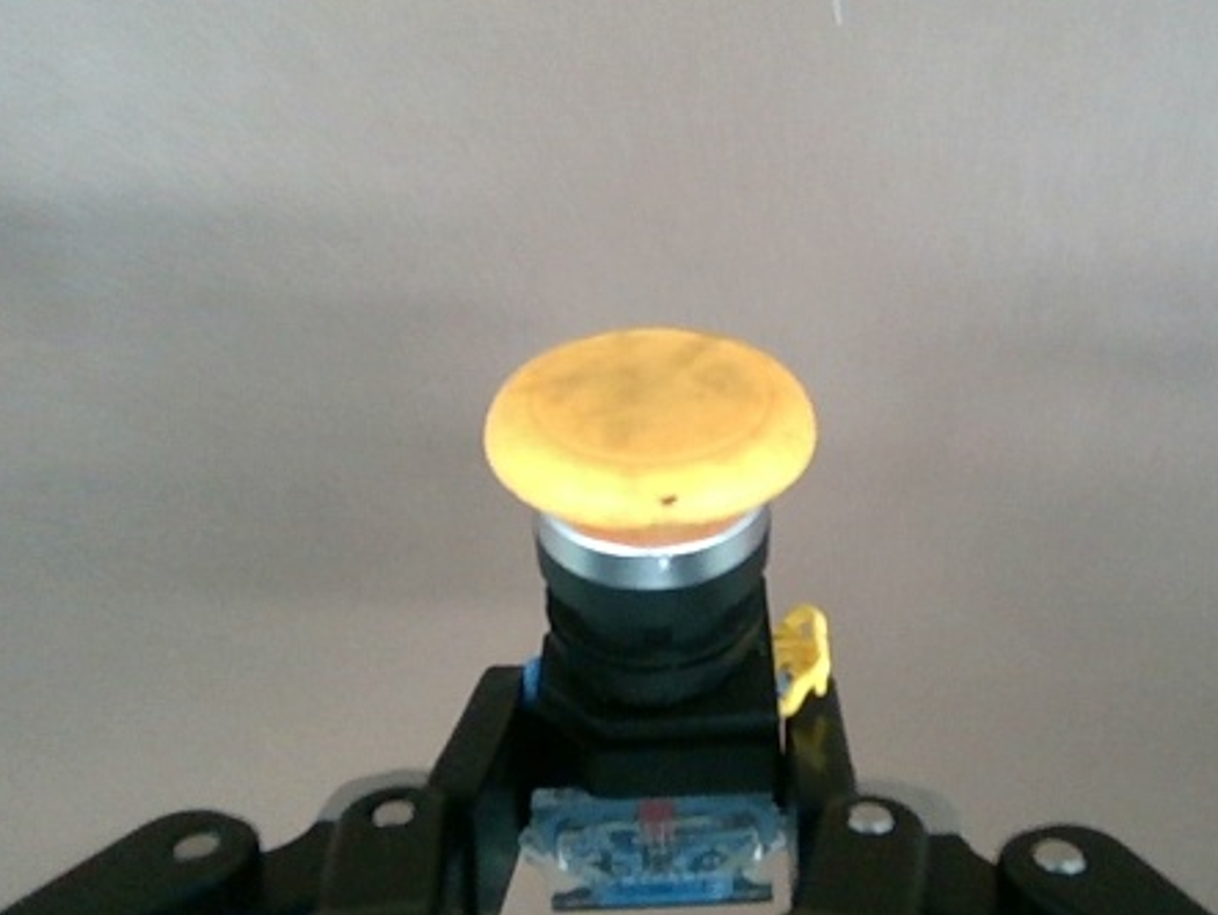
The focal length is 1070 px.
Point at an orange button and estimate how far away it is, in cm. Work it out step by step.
Location: (651, 434)
Edge pixels: (486, 436), (814, 436)
Apparent size = 814 − 486 = 328 px
True size ≈ 3.7 cm
Depth = focal length × true size / apparent size = 1070 × 3.7 / 328 = 12.1 cm
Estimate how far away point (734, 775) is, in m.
0.135
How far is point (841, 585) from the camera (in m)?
0.311
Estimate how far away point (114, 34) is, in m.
0.279
